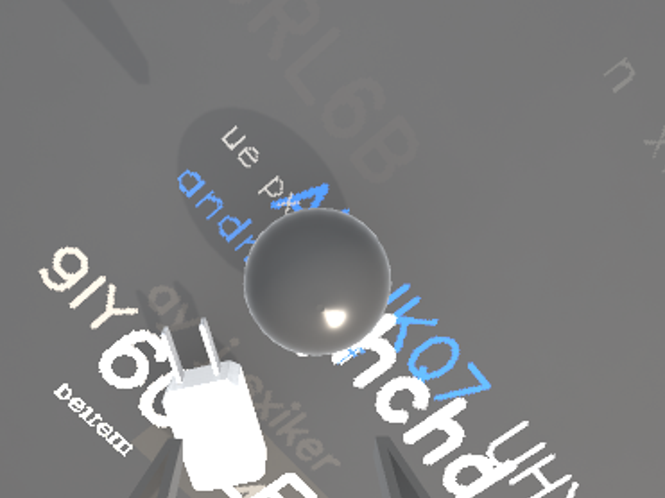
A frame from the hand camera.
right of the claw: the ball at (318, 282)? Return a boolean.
true
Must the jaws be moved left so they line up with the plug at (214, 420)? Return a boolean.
true
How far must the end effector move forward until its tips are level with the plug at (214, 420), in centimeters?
roughly 6.4 cm
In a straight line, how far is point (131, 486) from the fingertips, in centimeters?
roughly 12.3 cm
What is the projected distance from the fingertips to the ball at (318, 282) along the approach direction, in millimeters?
roughly 43 mm
